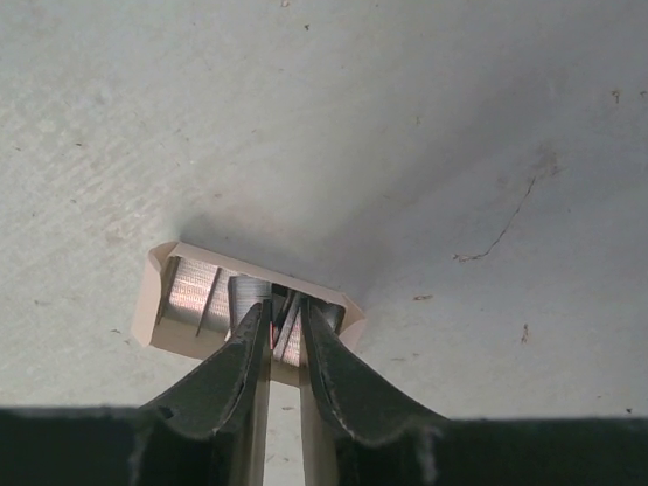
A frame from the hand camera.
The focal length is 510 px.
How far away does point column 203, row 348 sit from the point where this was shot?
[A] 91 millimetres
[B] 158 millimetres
B
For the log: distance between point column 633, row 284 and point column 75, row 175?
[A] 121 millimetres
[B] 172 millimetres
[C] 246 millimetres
B
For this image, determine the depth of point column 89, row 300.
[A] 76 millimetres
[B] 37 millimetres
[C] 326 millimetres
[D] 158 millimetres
D
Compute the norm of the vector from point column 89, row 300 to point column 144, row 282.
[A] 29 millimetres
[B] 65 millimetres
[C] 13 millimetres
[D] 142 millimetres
A
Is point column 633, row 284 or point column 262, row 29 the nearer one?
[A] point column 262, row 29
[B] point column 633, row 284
A
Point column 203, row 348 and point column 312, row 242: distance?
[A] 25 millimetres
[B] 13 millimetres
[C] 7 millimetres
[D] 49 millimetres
D
